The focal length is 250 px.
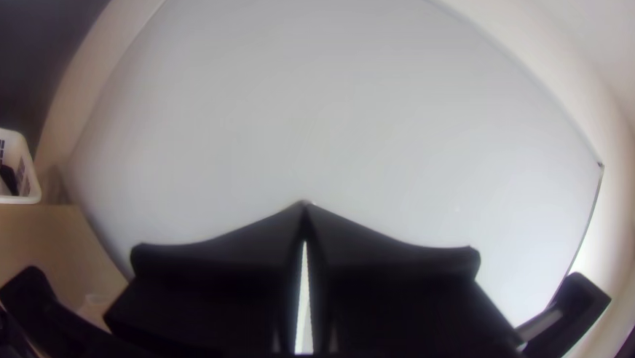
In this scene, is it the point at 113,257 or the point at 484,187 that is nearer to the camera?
the point at 484,187

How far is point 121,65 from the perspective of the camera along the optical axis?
26.98 inches

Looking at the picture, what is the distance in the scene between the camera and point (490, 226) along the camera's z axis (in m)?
0.55

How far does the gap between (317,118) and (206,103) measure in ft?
1.05

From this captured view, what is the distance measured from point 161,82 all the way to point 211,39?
0.723ft

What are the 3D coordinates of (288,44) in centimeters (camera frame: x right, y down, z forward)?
(-8.0, -37.0, 61.6)

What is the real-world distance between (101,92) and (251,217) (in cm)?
84.1

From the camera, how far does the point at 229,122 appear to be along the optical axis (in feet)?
2.03

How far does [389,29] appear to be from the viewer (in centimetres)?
59.1

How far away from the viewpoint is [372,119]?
0.59m

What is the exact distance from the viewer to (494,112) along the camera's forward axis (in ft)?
1.83

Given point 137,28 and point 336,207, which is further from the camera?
point 137,28

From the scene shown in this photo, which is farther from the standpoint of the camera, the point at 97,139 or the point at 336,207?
the point at 97,139

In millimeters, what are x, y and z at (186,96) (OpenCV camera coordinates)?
(-387, -234, 638)

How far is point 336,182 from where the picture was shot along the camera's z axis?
0.59 meters

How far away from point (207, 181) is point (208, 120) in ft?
0.55

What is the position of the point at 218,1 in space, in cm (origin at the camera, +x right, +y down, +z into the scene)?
(-34.5, -60.5, 65.4)

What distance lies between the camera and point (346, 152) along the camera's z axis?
591 mm

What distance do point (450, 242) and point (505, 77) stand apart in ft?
1.68

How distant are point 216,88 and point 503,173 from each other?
840 millimetres

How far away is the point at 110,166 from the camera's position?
2.170ft
